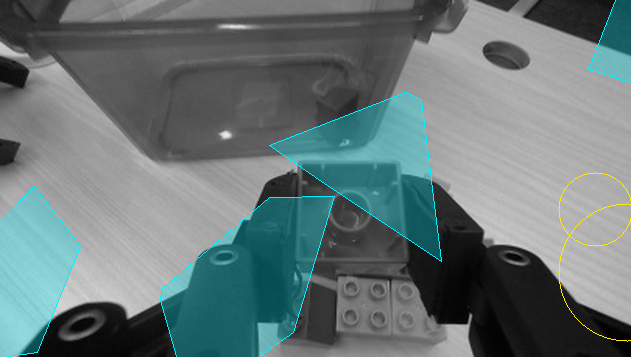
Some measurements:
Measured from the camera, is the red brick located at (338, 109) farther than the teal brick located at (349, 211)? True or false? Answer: true
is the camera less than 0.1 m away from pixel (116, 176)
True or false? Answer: false
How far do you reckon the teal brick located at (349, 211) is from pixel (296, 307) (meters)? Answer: 0.116 m
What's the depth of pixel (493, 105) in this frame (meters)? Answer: 0.319 m
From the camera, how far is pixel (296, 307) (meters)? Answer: 0.189 m
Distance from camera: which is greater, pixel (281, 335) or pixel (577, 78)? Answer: pixel (577, 78)
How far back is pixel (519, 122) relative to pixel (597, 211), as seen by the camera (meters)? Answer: 0.049 m
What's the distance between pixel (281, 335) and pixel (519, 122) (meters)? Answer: 0.278 m
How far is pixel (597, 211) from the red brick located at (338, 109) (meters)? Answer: 0.217 m
